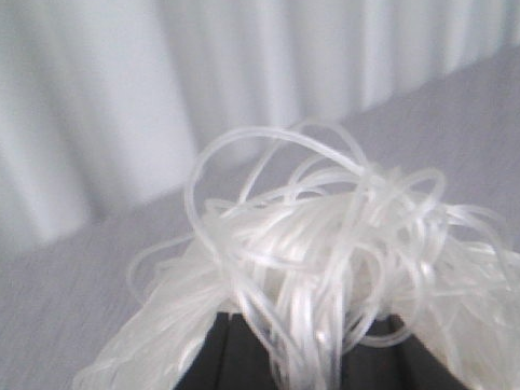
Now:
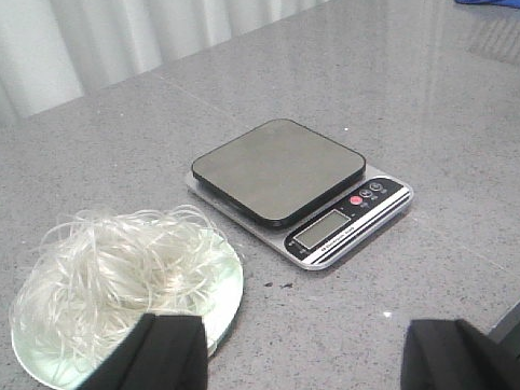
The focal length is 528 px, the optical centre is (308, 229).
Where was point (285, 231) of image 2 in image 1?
out of view
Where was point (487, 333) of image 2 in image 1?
out of view
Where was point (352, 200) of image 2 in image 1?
out of view
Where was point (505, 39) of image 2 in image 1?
out of view
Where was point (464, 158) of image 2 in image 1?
out of view
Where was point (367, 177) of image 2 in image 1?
out of view
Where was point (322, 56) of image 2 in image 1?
[514, 154]
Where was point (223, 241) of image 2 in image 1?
out of view
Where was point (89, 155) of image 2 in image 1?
hidden
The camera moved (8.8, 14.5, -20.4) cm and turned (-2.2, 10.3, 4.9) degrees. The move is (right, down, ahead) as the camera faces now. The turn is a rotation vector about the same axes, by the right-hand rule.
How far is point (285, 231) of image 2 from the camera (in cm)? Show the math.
In image 1: out of view, so can't triangulate
Estimated depth ≈ 47.7 cm
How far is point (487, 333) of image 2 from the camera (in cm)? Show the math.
In image 1: out of view, so can't triangulate
Estimated depth ≈ 40.7 cm
